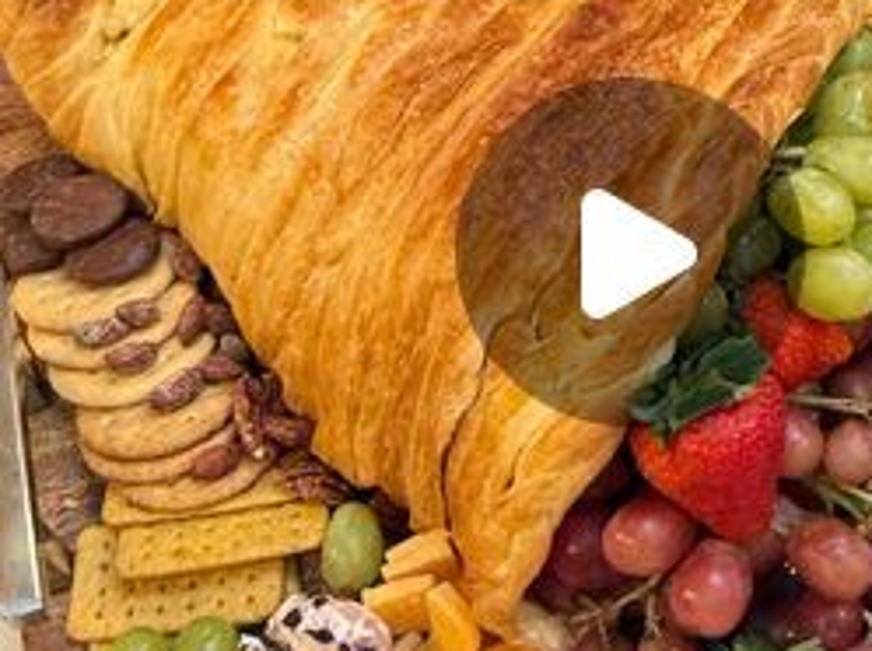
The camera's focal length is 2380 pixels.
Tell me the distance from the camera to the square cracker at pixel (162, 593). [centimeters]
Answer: Approximately 67.0 centimeters.
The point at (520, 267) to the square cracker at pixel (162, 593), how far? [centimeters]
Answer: About 13.7 centimeters apart.
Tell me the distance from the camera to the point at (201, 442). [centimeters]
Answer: It's 69.0 centimeters away.
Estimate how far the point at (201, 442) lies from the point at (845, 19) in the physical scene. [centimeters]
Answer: I get 22.5 centimeters.
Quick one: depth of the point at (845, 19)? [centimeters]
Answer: It's 70.0 centimeters away.
